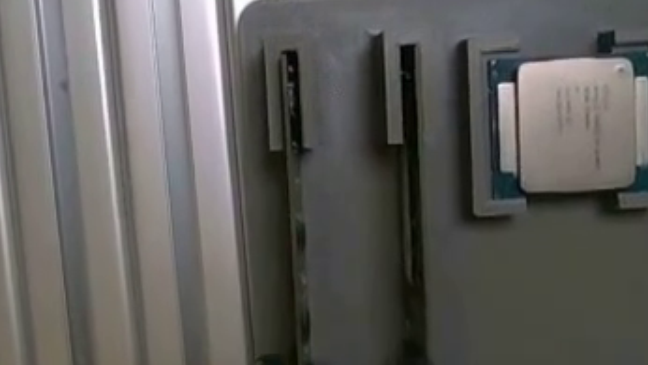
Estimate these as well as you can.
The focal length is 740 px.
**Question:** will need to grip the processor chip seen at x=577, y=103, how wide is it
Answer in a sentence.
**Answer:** I'd put it at 38 mm.

